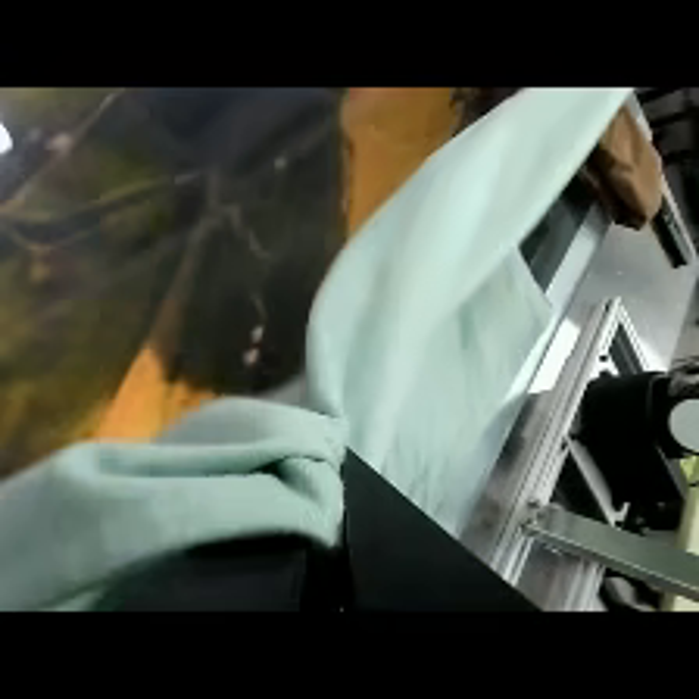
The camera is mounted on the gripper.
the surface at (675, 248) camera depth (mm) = 1144
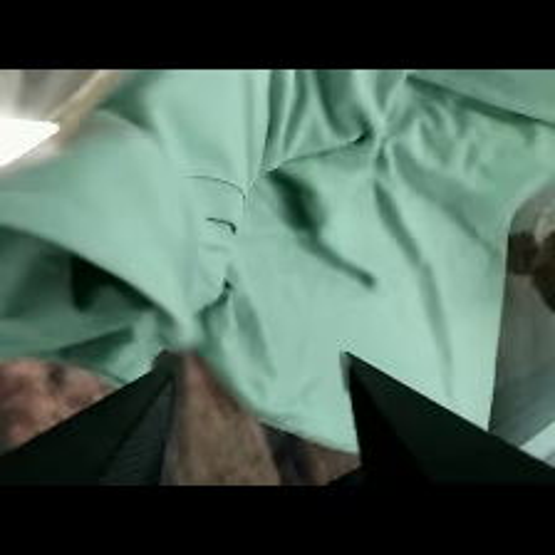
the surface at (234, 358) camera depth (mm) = 382
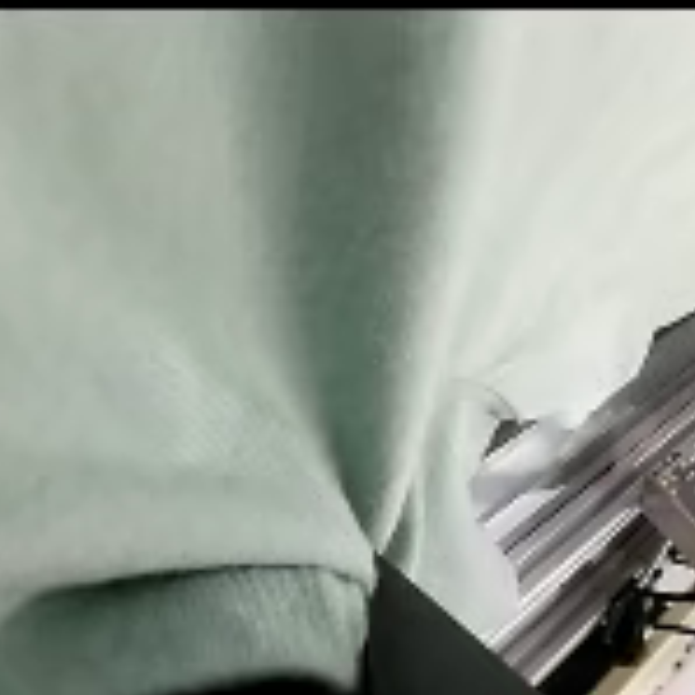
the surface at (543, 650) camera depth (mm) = 600
